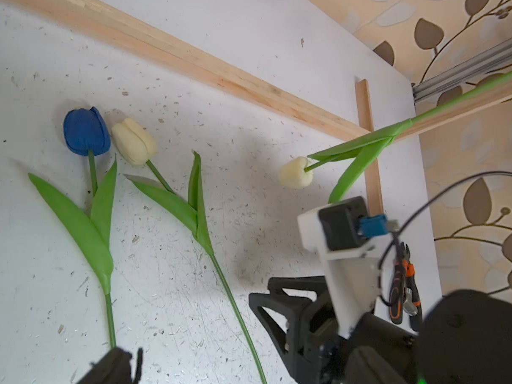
How far forward must the end effector still travel before its fingertips draw level with the cream tulip seen at <134, 141>?
Answer: 8.8in
how far left right up down to get on the cream tulip seen at <134, 141>
Answer: 4.4in to the left / 0.3in up
how far r the fingers from the blue tulip seen at <86, 131>
Answer: 9.8in
